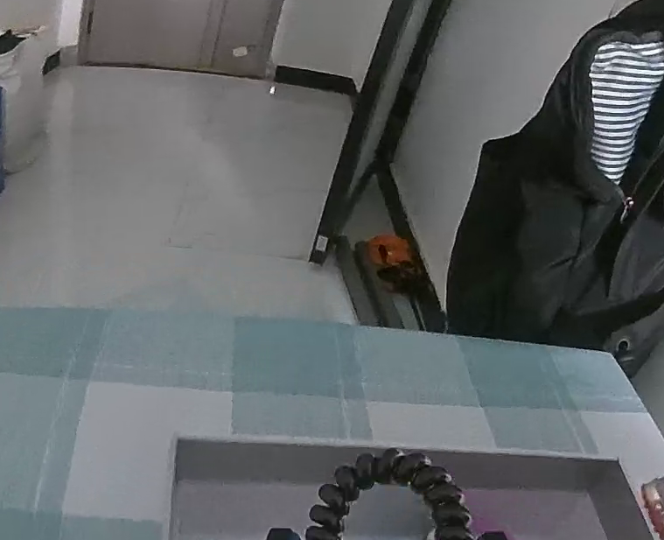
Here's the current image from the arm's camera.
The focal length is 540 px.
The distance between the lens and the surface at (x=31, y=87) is 119 centimetres.
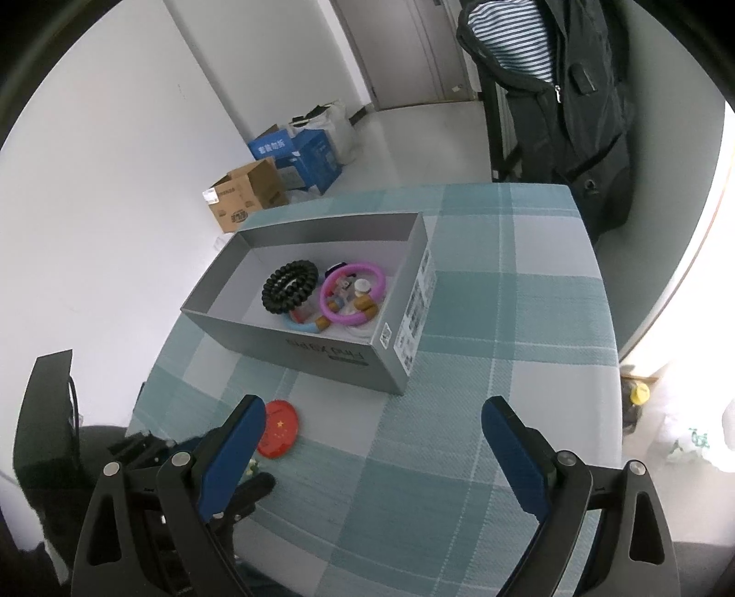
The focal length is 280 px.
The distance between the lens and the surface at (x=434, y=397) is 16 centimetres.
